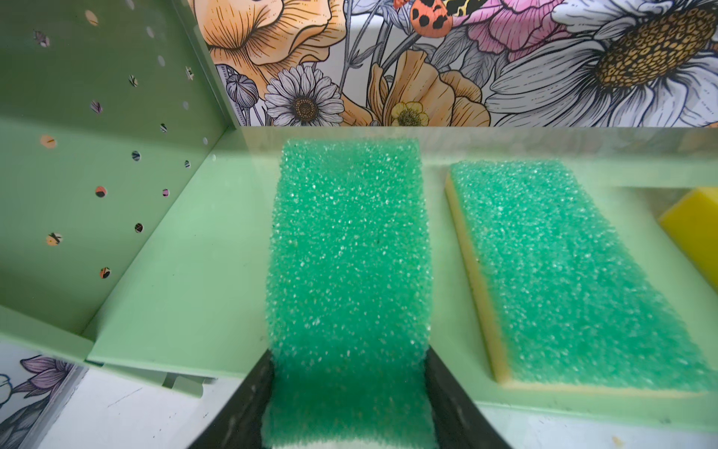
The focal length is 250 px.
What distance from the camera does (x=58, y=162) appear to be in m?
0.120

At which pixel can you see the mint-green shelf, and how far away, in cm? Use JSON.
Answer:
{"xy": [186, 280], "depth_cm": 14.6}

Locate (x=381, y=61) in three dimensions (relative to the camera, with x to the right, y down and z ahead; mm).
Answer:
(44, -200, 347)

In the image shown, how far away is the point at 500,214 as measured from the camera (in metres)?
0.136

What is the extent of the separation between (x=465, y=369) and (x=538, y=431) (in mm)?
154

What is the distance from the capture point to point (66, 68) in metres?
0.123

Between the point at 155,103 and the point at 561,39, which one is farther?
the point at 561,39

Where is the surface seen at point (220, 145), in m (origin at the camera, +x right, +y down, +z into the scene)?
(-0.118, -0.060, 0.230)

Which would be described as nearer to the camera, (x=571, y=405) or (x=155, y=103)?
(x=571, y=405)

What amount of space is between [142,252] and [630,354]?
9.69 inches

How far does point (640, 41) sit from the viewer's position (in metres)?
0.298

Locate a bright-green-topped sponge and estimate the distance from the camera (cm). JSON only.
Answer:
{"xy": [350, 240], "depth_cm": 8.7}

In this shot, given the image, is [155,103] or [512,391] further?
[155,103]

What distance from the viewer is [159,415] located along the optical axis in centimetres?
21.2

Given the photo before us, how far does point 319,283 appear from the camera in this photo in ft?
0.266

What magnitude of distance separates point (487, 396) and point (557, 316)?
42mm

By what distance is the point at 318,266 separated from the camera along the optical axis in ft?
0.273

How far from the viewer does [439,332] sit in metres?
0.120

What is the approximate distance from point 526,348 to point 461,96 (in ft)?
1.169
